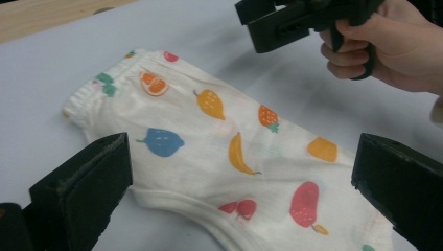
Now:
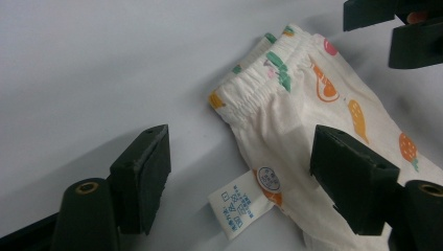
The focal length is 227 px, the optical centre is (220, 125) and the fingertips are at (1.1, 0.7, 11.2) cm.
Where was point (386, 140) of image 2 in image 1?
[244, 114]
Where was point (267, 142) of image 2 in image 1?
[97, 133]
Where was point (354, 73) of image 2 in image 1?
[198, 70]
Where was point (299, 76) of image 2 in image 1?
[126, 84]
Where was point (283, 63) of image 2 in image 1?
[111, 78]
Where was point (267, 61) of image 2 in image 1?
[96, 80]
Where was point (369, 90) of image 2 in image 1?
[216, 79]
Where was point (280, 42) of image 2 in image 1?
[118, 64]
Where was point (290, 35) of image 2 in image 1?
[130, 56]
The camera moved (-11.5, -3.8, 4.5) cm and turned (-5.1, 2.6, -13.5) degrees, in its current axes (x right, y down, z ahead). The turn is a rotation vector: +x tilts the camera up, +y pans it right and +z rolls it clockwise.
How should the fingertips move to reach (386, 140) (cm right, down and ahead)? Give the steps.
In image 1: (244, 114)
Lens distortion: small
Without the rotation = (244, 114) rotated by (5.1, -2.6, 13.5) degrees = (238, 99)
Shift in x = 238 - 386 = -148 px
Pixels from centre = 238 - 220 = 18 px
Depth = (focal length * move right - pixels from centre * move ahead) / shift = (227 * (-11.5) - 18 * 4.5) / (-148) = (-2610.5 - 81) / (-148) = -2691.5 / (-148) = 18.2 cm
Right of the camera = (x - centre x) * depth / focal length = (386 - 220) * 18.2 / 227 = 13.3 cm
Down from the camera = (y - centre y) * depth / focal length = (140 - 125) * 18.2 / 227 = 1.2 cm
From the fingertips = (right, down, depth) - fingertips = (13.3, 1.2, 18.2) - (1.1, 0.7, 11.2) = (12.2, 0.5, 7.0) cm
If I closed now, would that point be between the fingertips? no
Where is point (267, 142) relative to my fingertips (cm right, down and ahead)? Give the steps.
In image 1: (97, 133)
Lens distortion: small
Without the rotation = (97, 133) rotated by (5.1, -2.6, 13.5) degrees = (87, 82)
Shift in x = 87 - 267 = -180 px
Pixels from centre = 87 - 220 = -133 px
Depth = (focal length * move right - pixels from centre * move ahead) / shift = (227 * (-11.5) - (-133) * 4.5) / (-180) = (-2610.5 - (-598.5)) / (-180) = -2012 / (-180) = 11.2 cm
Right of the camera = (x - centre x) * depth / focal length = (267 - 220) * 11.2 / 227 = 2.3 cm
Down from the camera = (y - centre y) * depth / focal length = (142 - 125) * 11.2 / 227 = 0.8 cm
From the fingertips = (right, down, depth) - fingertips = (2.3, 0.8, 11.2) - (1.1, 0.7, 11.2) = (1.2, 0.1, 0.0) cm
If I closed now, would that point be between the fingertips? yes
